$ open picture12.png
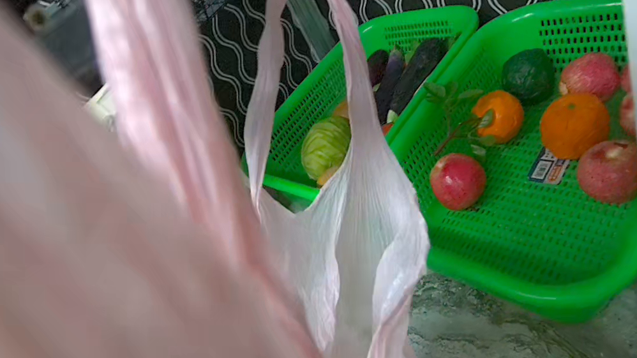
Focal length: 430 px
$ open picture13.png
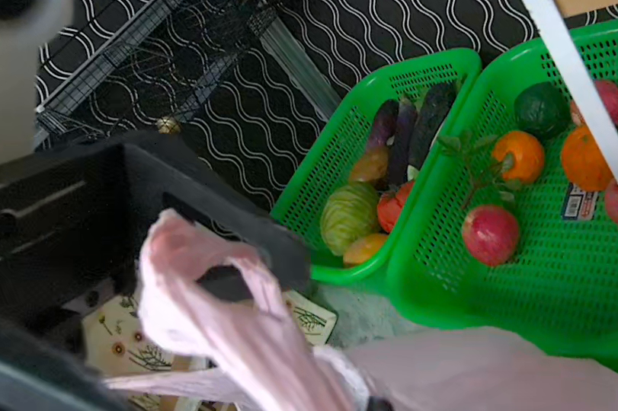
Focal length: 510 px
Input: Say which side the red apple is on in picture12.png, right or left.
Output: right
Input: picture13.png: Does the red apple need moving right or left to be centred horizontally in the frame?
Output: left
